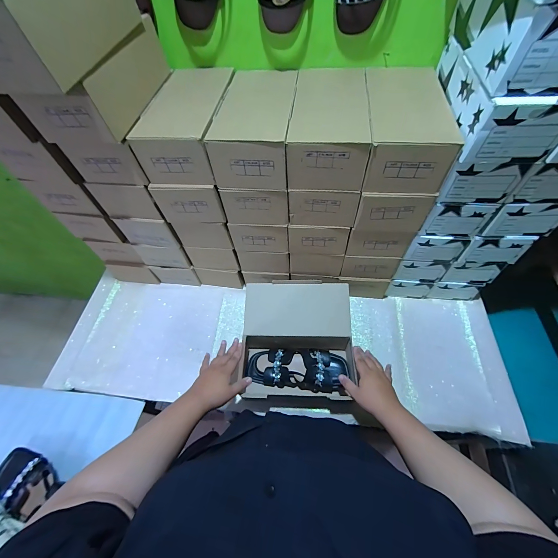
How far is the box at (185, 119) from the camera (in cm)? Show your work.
Edge pixels: (179, 70), (180, 185)
True size ≈ 24.2 cm
Apparent size = sqrt((180 - 179)^2 + (185 - 70)^2) = 115 px
Focal length ≈ 270 px
Distance = focal length * true size / apparent size = 270 * 24.2 / 115 = 56.8 cm
